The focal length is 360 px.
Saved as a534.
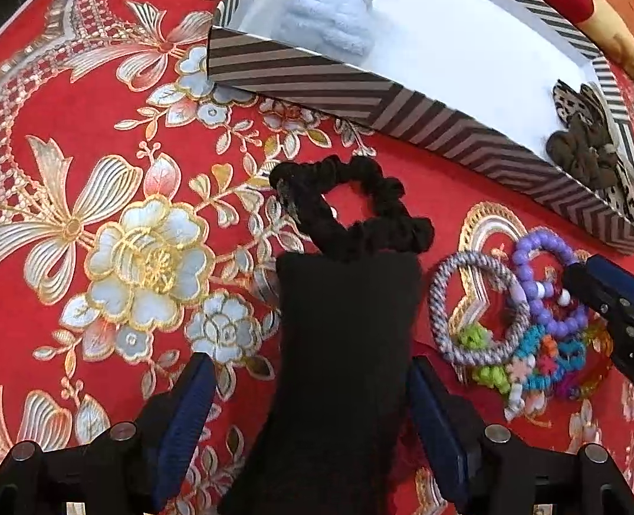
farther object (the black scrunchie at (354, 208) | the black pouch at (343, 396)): The black scrunchie
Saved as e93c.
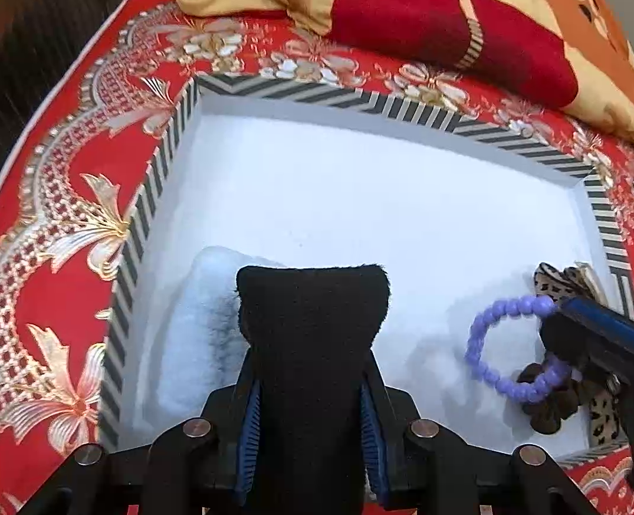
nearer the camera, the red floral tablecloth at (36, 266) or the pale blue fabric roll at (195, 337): The pale blue fabric roll
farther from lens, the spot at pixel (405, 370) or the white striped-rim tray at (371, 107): The white striped-rim tray at (371, 107)
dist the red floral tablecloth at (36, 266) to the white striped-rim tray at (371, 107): 235 millimeters
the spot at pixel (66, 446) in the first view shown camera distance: 103 millimeters
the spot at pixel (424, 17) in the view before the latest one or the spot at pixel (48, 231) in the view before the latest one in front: The spot at pixel (48, 231) in the view before the latest one
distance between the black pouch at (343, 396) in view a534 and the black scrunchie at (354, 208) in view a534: 83 millimeters
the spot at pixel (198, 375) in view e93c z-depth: 127 millimeters
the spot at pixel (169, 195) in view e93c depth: 189 millimeters
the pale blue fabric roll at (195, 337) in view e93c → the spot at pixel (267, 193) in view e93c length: 107 millimeters
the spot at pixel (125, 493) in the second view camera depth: 60 millimeters
